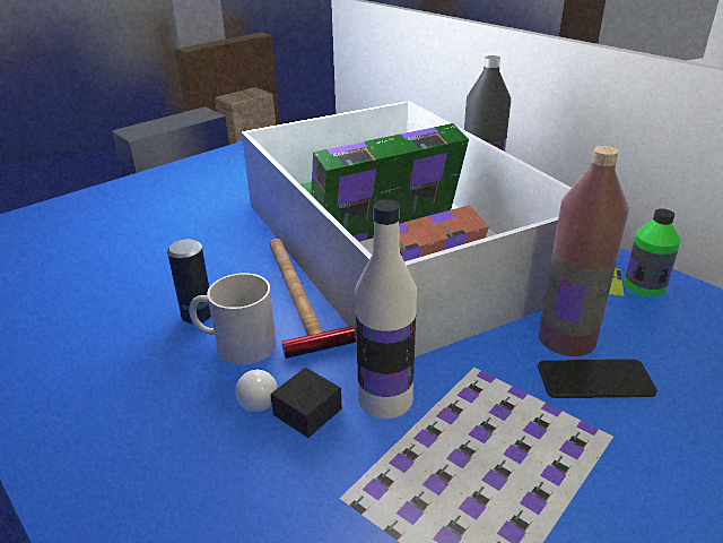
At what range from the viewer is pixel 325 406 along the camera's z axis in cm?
82.4

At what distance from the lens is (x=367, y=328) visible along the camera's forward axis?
30.35 inches

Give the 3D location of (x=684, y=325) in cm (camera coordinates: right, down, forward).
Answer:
(51.6, 8.6, 100.3)

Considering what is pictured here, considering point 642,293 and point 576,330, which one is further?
point 642,293

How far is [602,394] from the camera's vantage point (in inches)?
34.10

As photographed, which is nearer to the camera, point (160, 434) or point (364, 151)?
point (160, 434)

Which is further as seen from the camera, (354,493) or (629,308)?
(629,308)

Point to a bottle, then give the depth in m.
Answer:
(385,321), 0.755 m

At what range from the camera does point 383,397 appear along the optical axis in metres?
0.823

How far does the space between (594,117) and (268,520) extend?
998mm

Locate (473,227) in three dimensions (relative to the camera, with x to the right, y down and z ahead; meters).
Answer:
(0.194, -0.075, 1.081)

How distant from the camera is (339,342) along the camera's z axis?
958 millimetres

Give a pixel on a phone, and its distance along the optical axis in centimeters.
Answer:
[595,378], 89.2 centimeters

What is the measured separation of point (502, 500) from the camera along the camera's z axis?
28.86 inches

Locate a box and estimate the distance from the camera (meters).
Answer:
[391, 174], 1.146 meters

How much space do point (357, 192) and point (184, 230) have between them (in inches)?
15.47

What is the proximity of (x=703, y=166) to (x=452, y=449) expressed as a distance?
0.743 metres

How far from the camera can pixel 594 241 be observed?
83.6cm

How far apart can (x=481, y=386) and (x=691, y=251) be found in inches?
23.95

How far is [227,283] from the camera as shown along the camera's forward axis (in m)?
0.957
